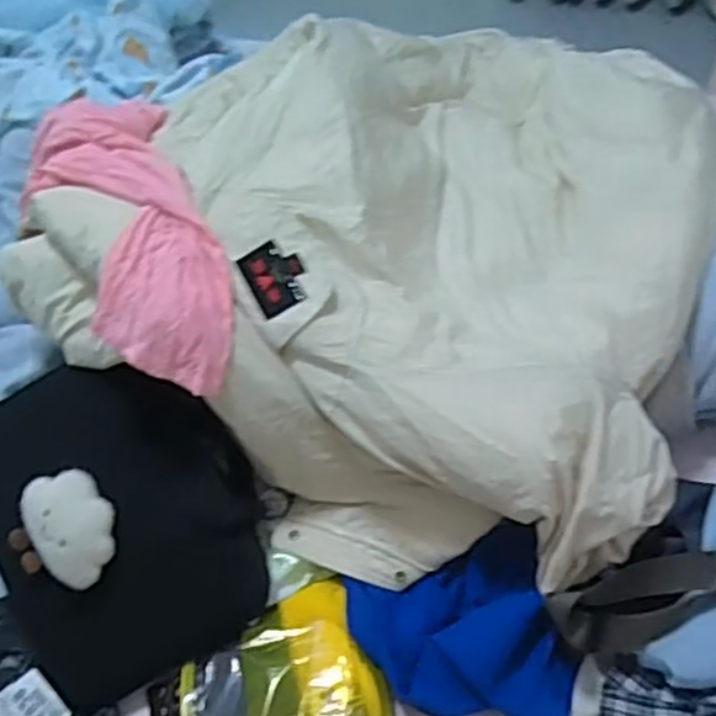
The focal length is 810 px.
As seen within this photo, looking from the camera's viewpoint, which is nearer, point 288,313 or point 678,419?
point 288,313

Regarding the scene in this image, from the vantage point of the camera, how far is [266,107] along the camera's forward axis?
811 mm

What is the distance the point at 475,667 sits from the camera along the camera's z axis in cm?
75.0

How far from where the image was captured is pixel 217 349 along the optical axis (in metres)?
0.723

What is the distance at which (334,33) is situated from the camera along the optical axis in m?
0.886

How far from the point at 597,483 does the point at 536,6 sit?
7.529 ft

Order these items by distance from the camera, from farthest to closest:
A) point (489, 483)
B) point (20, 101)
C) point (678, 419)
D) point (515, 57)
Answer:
point (20, 101), point (515, 57), point (678, 419), point (489, 483)

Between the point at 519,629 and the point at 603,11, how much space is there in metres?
2.341

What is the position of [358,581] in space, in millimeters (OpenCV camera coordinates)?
(0, 222, 801)

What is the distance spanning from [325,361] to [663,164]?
1.419ft

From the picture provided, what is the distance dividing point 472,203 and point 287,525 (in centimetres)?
40.2

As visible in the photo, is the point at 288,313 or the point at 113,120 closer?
the point at 288,313

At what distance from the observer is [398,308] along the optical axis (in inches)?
29.54

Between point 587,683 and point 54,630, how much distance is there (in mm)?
514

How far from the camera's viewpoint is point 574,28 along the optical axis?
8.515 feet

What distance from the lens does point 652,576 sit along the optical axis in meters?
0.751

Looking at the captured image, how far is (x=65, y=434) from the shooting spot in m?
0.788

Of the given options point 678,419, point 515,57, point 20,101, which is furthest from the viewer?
point 20,101

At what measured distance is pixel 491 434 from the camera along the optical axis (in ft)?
2.283

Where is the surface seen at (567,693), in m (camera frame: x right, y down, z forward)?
(0.198, 0.317, 0.759)

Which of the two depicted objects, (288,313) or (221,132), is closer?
(288,313)

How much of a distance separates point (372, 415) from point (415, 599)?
0.205 m

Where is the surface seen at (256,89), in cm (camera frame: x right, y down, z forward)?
(-10.4, -27.6, 83.5)
